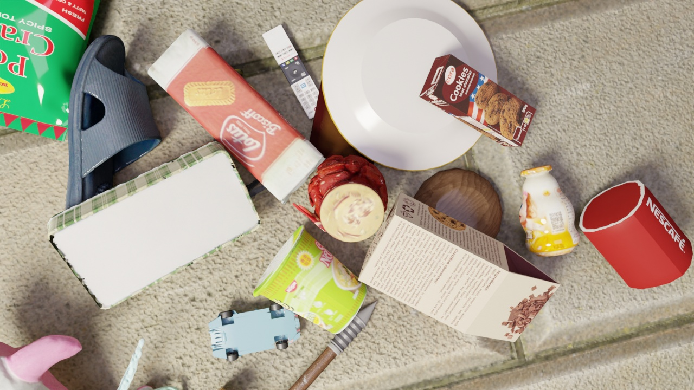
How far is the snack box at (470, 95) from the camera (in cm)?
60.2
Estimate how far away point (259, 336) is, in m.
0.60
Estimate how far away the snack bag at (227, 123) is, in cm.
59.6
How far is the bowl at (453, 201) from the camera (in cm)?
62.3
